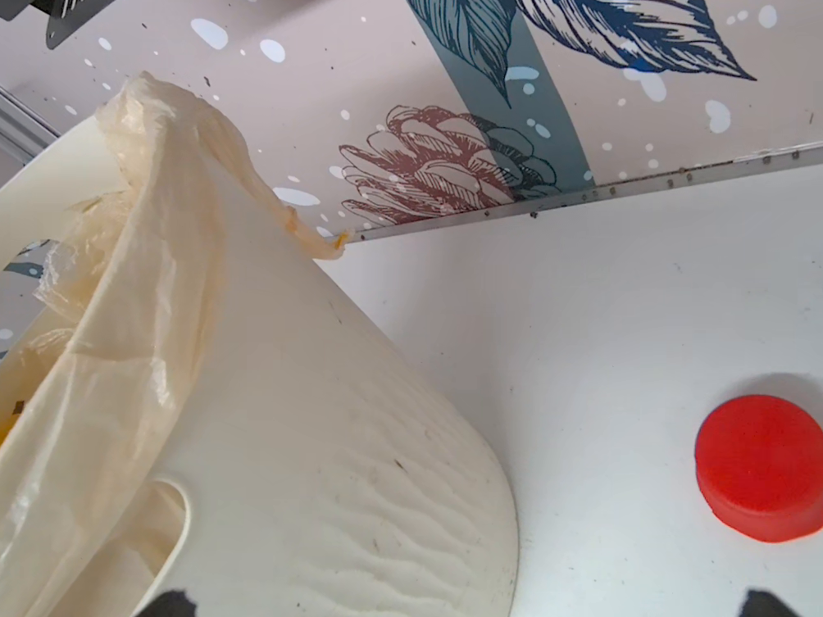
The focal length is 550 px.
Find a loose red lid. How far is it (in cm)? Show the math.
Location: (768, 466)
Edges: (712, 512), (821, 428)
Apparent size = sqrt((821 - 712)^2 + (512 - 428)^2) = 138 px
Physical size ≈ 6.9 cm
Depth = focal length * physical size / apparent size = 550 * 6.9 / 138 = 27.5 cm
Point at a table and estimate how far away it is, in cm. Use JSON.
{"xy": [649, 330], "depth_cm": 39.7}
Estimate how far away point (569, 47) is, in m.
0.431
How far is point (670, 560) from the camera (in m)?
0.317
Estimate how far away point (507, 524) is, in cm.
35.7
